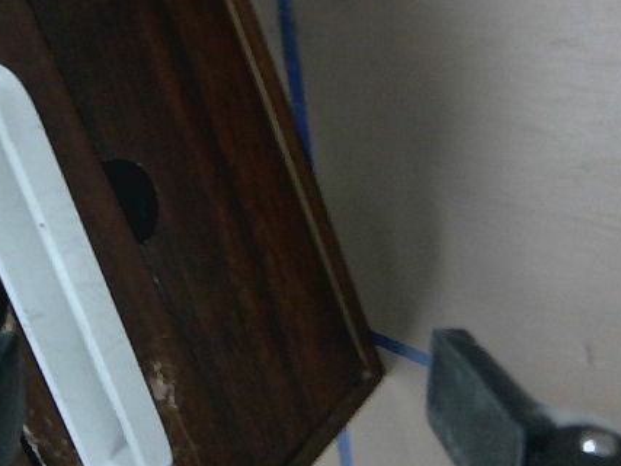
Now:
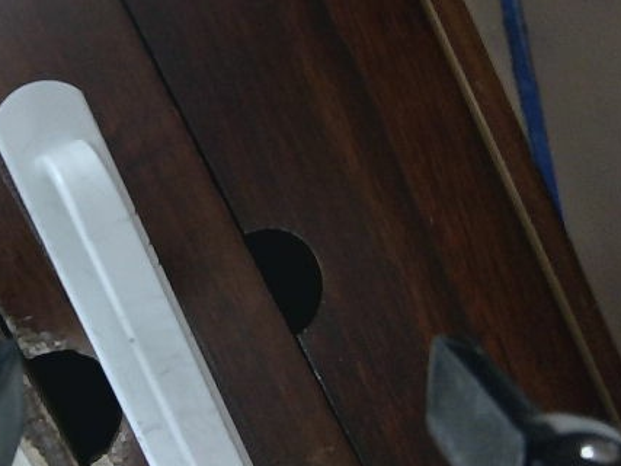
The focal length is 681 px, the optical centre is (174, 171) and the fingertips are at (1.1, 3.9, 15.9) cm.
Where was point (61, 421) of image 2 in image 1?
out of view
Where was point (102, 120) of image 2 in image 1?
out of view
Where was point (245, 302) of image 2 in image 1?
[104, 215]
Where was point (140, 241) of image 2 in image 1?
[50, 145]
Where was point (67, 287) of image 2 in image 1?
out of view
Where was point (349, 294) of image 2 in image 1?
[177, 215]
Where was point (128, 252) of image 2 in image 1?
[42, 154]
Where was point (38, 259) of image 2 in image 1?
out of view
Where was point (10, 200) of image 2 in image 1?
out of view
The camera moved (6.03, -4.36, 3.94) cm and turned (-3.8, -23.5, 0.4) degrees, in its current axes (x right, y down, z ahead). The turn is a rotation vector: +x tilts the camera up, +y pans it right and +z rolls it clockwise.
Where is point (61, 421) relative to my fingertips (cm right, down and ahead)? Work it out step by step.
Match in image 1: out of view, so can't triangulate
Depth ≈ 21.0 cm
Right of the camera = (x - centre x) * depth / focal length = (61 - 174) * 21.0 / 681 = -3.5 cm
Down from the camera = (y - centre y) * depth / focal length = (421 - 171) * 21.0 / 681 = 7.7 cm
From the fingertips = (right, down, depth) - fingertips = (-3.5, 7.7, 21.0) - (1.1, 3.9, 15.9) = (-4.6, 3.8, 5.1) cm
Would closing now pinch that exact spot? no
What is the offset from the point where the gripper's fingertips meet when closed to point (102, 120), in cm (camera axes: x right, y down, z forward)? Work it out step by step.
Match in image 1: out of view, so can't triangulate
Depth ≈ 21.3 cm
Right of the camera = (x - centre x) * depth / focal length = (102 - 174) * 21.3 / 681 = -2.3 cm
Down from the camera = (y - centre y) * depth / focal length = (120 - 171) * 21.3 / 681 = -1.6 cm
From the fingertips = (right, down, depth) - fingertips = (-2.3, -1.6, 21.3) - (1.1, 3.9, 15.9) = (-3.4, -5.5, 5.4) cm
Would closing now pinch that exact spot? no
